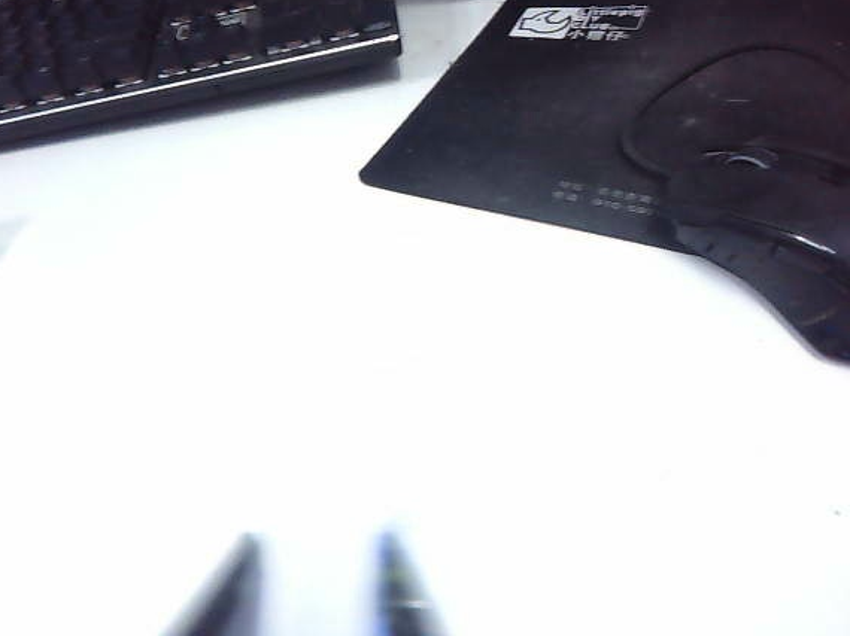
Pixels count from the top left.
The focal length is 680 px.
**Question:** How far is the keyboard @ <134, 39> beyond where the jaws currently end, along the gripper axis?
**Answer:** 35.4cm ahead.

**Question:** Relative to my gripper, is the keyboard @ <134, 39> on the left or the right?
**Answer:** For the keyboard @ <134, 39>, it's left.

